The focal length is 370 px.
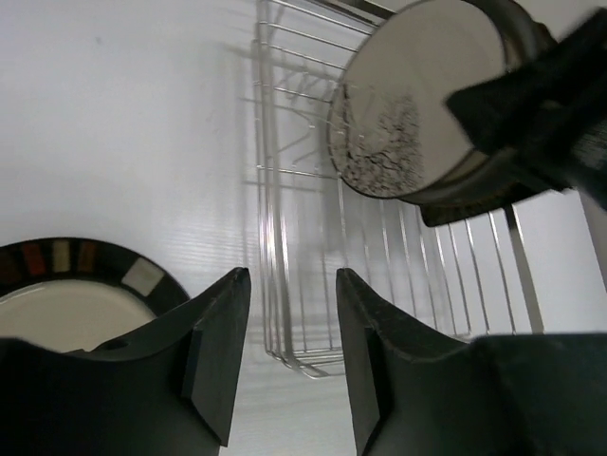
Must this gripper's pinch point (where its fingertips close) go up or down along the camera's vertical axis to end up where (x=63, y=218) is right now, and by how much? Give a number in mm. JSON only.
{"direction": "up", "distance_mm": 30}

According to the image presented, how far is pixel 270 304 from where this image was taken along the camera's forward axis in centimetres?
38.4

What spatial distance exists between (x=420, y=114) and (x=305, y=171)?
0.147 metres

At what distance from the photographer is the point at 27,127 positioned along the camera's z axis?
32.8 centimetres

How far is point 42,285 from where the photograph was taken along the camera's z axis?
0.291 metres

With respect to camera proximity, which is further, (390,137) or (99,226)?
(390,137)

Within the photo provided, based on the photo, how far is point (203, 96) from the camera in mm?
420

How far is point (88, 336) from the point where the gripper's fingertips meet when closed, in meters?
0.237

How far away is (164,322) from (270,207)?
0.333 metres

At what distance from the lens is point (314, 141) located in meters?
0.475

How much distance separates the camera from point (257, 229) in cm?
40.3

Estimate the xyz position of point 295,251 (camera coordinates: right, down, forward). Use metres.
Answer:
(-0.012, 0.020, 0.417)

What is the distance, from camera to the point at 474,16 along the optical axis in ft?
1.098

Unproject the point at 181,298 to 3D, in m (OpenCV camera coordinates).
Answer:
(-0.110, 0.058, 0.327)

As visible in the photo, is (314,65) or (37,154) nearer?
(37,154)

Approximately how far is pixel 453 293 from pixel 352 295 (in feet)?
1.468

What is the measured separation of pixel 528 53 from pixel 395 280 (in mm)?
275

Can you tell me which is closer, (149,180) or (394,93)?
(149,180)

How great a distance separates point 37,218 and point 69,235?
28 mm

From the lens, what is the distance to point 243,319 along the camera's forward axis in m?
0.128

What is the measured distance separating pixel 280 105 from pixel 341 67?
4.88 inches

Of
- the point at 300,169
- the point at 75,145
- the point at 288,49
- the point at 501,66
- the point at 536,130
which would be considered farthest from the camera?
the point at 288,49

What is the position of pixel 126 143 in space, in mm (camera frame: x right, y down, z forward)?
(-178, -89, 365)

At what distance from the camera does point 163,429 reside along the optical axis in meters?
0.065

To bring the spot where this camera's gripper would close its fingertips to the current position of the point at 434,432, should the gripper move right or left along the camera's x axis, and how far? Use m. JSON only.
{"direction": "right", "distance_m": 0.021}

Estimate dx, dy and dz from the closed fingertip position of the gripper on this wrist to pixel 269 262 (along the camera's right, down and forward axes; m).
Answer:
(-0.033, 0.015, 0.249)

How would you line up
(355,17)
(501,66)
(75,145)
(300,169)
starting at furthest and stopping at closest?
(355,17) → (300,169) → (75,145) → (501,66)
